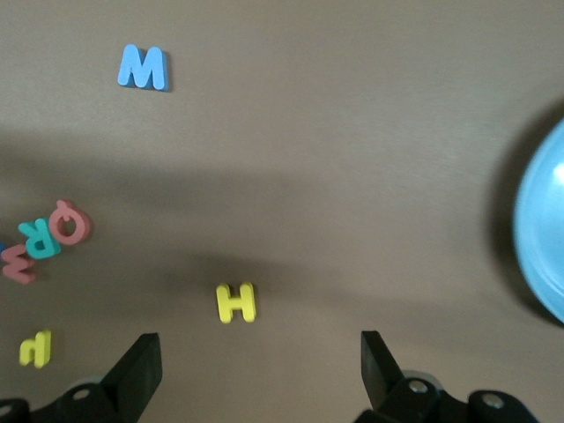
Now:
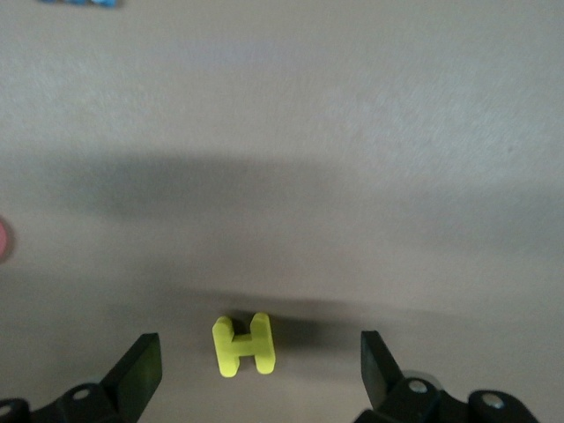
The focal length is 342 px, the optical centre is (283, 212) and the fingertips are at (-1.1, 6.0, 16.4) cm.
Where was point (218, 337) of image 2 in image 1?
[220, 295]
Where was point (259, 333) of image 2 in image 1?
[246, 295]
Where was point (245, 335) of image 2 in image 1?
[237, 296]
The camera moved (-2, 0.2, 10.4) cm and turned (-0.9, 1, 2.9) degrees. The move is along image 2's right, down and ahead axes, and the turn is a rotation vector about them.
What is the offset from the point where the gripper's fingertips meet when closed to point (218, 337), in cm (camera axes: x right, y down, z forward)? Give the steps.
Same point in image 1: (220, 295)
Lens distortion: small
With the camera's turn undone = (220, 295) rotated by (0.9, -1, -2.9) degrees = (218, 293)
Parallax in y = 293 - 337 = -44 px
Pixels from centre = 293 - 212 = 81 px
Depth = (focal length × move down - pixels from centre × move ahead) / parallax = (342 × 0.2 - 81 × 10.4) / (-44) = (68.4 - 842.4) / (-44) = -774 / (-44) = 17.6 cm
Right of the camera = (x - centre x) × depth / focal length = (218 - 283) × 17.6 / 342 = -3.3 cm
Down from the camera = (y - centre y) × depth / focal length = (337 - 212) × 17.6 / 342 = 6.4 cm
Offset = (right, down, depth) - fingertips = (-3.3, 6.4, 17.6) - (-1.1, 6.0, 16.4) = (-2.2, 0.4, 1.2) cm
Between the fingers? maybe
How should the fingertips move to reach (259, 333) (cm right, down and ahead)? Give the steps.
Same point in image 1: (246, 295)
Lens distortion: small
With the camera's turn undone = (246, 295) rotated by (0.9, -1, -2.9) degrees = (244, 291)
Parallax in y = 291 - 333 = -42 px
Pixels from centre = 291 - 212 = 79 px
Depth = (focal length × move down - pixels from centre × move ahead) / parallax = (342 × 0.2 - 79 × 10.4) / (-42) = (68.4 - 821.6) / (-42) = -753.2 / (-42) = 17.9 cm
Right of the camera = (x - centre x) × depth / focal length = (259 - 283) × 17.9 / 342 = -1.3 cm
Down from the camera = (y - centre y) × depth / focal length = (333 - 212) × 17.9 / 342 = 6.3 cm
Offset = (right, down, depth) - fingertips = (-1.3, 6.3, 17.9) - (-1.1, 6.0, 16.4) = (-0.2, 0.3, 1.5) cm
Between the fingers? no
